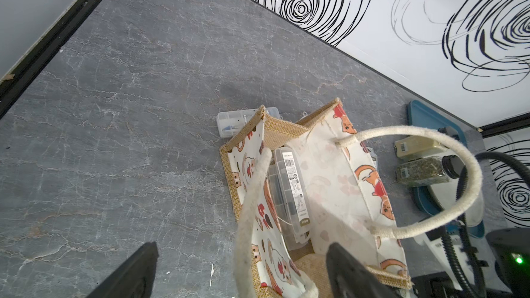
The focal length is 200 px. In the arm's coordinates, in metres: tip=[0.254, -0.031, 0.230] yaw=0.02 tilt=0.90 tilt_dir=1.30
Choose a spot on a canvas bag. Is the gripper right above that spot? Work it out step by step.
Canvas bag: at (354, 220)
Spot straight below the gripper: (188, 230)
Error right in the image: about 0.216 m
Error up in the image: about 0.013 m
Image right, in the arm's axes = (cos(yaw), sin(yaw)) = (cos(0.02), sin(0.02)) = (1.000, 0.020)
Image up, in the arm's axes = (-sin(yaw), cos(yaw)) = (-0.020, 1.000)
Move = error right * image right + error up * image up = 0.216 * (1.000, 0.020) + 0.013 * (-0.020, 1.000) = (0.216, 0.017) m
Target = tip + move = (0.254, -0.031) + (0.216, 0.017) = (0.470, -0.014) m
Length of the move = sqrt(0.216^2 + 0.017^2) = 0.217 m
Lined up (within 0.02 m)? 0.217 >= 0.02, so no
